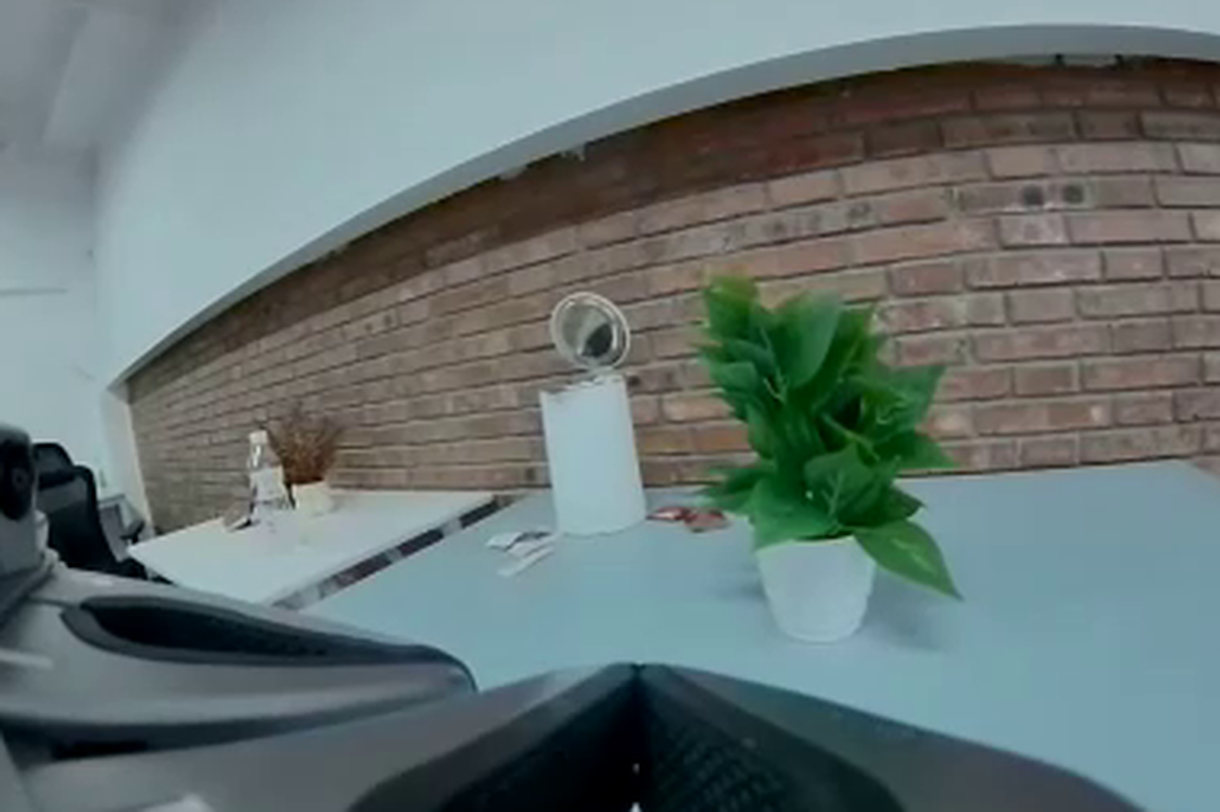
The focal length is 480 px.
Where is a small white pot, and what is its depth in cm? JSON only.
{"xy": [813, 582], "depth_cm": 33.6}
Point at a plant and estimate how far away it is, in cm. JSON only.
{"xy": [306, 441], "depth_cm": 96.1}
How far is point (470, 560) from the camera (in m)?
0.629
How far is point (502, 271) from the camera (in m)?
0.950
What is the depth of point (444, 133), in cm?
79.9
